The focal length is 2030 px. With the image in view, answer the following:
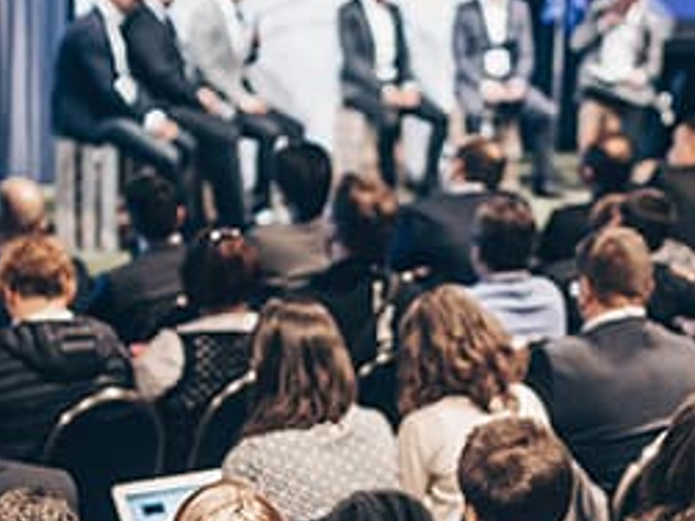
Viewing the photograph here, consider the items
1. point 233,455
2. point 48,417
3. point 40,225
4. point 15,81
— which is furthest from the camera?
point 15,81

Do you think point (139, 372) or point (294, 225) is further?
point (294, 225)

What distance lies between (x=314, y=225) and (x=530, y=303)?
1118 millimetres

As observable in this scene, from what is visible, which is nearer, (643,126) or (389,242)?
(389,242)

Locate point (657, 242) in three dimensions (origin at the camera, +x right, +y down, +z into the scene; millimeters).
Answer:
(967, -56, 6284)

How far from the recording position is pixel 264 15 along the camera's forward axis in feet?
35.5

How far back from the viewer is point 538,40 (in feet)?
40.8

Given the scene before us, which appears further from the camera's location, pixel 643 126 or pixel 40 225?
pixel 643 126

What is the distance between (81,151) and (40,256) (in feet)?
14.8

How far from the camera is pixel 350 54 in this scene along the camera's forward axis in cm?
1031

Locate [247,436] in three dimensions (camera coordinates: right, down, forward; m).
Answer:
(-0.20, 0.36, 4.18)

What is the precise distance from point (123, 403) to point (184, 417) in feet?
1.74

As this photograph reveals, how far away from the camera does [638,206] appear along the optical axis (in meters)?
6.25

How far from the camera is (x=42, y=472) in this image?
12.4ft

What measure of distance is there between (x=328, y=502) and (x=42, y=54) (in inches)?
281

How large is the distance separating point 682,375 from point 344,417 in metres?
0.99

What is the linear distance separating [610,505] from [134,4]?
17.0 ft

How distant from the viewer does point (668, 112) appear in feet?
39.2

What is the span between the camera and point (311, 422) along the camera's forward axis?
13.7 feet

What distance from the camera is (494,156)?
7.33 m

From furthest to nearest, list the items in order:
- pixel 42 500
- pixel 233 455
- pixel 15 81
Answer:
pixel 15 81 → pixel 233 455 → pixel 42 500

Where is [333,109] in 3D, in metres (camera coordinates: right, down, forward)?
(-0.07, -0.82, 11.03)

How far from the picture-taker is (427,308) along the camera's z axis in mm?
4368
